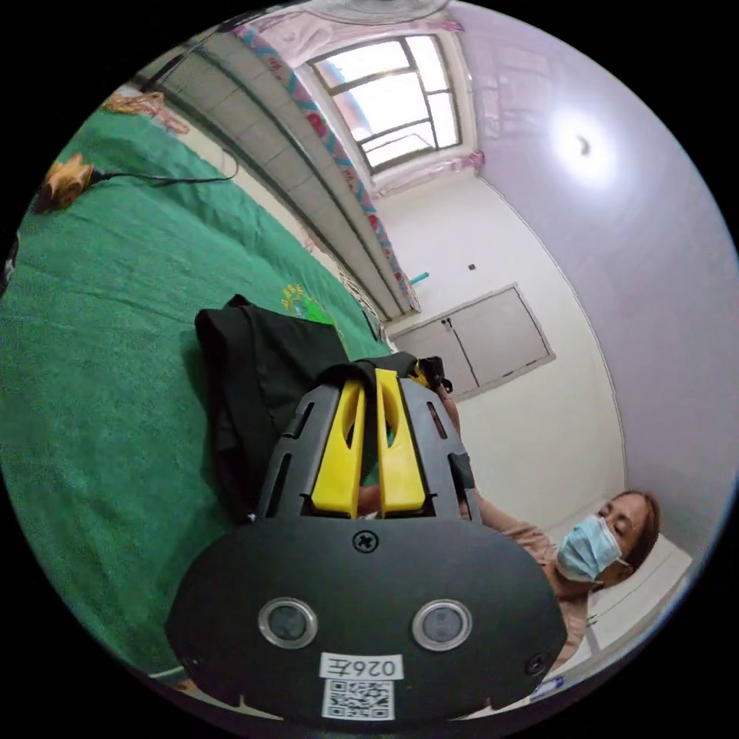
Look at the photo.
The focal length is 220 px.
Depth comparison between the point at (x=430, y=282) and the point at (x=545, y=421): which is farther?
The point at (x=430, y=282)
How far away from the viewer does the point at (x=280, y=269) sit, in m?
0.48 m
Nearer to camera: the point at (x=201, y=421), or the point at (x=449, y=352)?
The point at (x=201, y=421)
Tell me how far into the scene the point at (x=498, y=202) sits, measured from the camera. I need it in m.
2.71 m
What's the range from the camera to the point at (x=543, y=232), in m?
2.30 m
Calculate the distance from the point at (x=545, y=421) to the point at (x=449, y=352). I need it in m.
1.67 m
